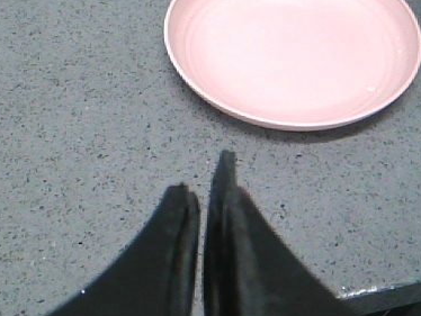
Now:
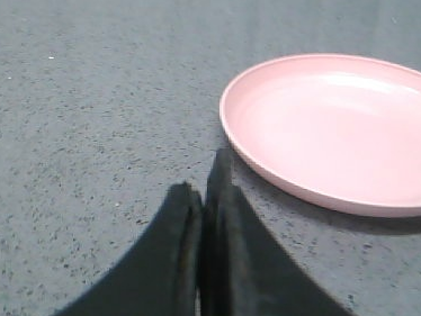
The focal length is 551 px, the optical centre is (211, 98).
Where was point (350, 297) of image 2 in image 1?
[282, 206]
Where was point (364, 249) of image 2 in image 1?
[295, 159]
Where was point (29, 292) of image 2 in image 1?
[14, 237]
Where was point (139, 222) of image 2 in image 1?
[100, 156]
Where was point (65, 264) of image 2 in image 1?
[41, 206]
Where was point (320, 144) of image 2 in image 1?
[260, 54]
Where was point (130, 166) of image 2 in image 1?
[85, 98]
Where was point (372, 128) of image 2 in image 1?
[308, 30]
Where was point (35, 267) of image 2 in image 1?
[15, 211]
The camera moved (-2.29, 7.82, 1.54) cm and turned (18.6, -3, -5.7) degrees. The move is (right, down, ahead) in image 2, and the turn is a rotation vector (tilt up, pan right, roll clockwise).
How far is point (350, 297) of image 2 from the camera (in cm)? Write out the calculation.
Match in image 1: (282, 206)
Lens distortion: small
Corrected for the turn = (282, 206) rotated by (-18.6, 3, 5.7) degrees = (301, 423)
Disparity in y = 423 - 297 = 126 px
Pixels from centre = 423 - 98 = 325 px
Depth = (focal length * move down - pixels from centre * move ahead) / disparity = (551 * 7.82 - 325 * 1.54) / 126 = (4308.82 - 500.5) / 126 = 3808.32 / 126 = 30.2 cm
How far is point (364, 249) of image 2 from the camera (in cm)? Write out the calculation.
Match in image 1: (295, 159)
Lens distortion: small
Corrected for the turn = (295, 159) rotated by (-18.6, 3, 5.7) degrees = (318, 366)
Disparity in y = 366 - 249 = 117 px
Pixels from centre = 366 - 98 = 268 px
Depth = (focal length * move down - pixels from centre * move ahead) / disparity = (551 * 7.82 - 268 * 1.54) / 117 = (4308.82 - 412.72) / 117 = 3896.1 / 117 = 33.3 cm
